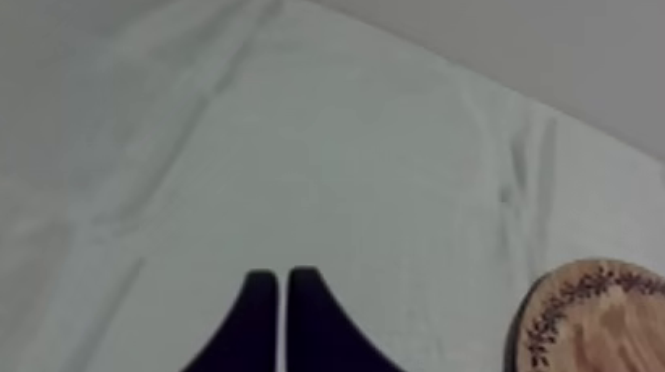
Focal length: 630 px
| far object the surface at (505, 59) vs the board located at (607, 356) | The surface at (505, 59) |
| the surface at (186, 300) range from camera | 12.7 inches |
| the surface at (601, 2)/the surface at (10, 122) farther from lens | The surface at (601, 2) |
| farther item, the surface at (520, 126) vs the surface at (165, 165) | The surface at (520, 126) |
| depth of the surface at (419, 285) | 15.1 inches |
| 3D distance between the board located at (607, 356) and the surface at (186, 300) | 10.7 inches |
